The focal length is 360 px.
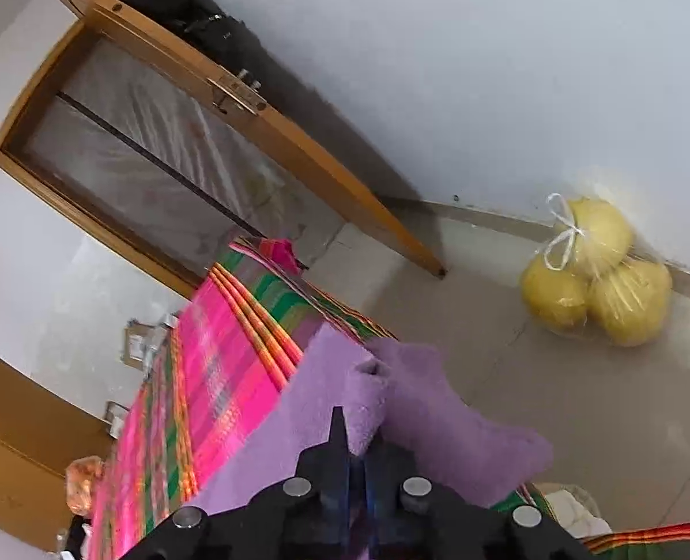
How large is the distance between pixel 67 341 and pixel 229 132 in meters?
1.44

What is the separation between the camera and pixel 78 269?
4.605 ft

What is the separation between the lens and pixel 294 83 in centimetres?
120.1

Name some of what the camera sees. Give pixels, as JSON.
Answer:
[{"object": "purple garment", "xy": [393, 403]}]

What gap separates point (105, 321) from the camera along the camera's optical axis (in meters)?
1.52

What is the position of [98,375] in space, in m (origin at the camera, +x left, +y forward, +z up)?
(1.372, 1.555, -0.480)

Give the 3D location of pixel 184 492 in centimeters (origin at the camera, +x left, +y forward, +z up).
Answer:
(14.1, 23.9, -17.6)

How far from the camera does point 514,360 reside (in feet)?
2.69

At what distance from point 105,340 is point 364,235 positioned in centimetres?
149.0

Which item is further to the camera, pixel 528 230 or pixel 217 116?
pixel 217 116

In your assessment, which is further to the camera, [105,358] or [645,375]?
[105,358]

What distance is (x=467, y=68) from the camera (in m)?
0.59

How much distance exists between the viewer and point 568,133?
543 millimetres

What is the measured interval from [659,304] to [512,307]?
1.537 ft

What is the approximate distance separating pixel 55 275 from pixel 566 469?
2.14m

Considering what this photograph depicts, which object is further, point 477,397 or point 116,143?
point 116,143

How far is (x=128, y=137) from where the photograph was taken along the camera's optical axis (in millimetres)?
1566

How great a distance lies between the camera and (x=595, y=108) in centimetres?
43.7
